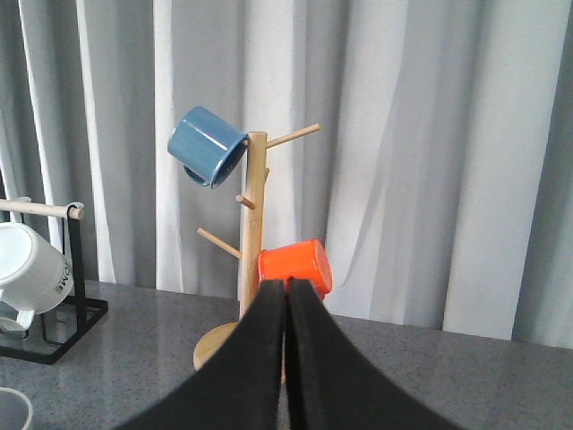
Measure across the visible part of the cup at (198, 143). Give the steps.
Actual size ≈ 7.8 cm
Edges: (175, 129), (234, 166)
Size in the image = √((234 - 175)² + (166 - 129)²) = 70 px
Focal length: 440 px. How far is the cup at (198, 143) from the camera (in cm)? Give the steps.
Depth = focal length × actual size / size in the image = 440 × 7.8 / 70 = 49.0 cm
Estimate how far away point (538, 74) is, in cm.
52.3
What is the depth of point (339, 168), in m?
0.616
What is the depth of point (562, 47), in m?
0.527
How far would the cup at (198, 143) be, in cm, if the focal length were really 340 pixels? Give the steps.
Depth = focal length × actual size / size in the image = 340 × 7.8 / 70 = 37.9 cm
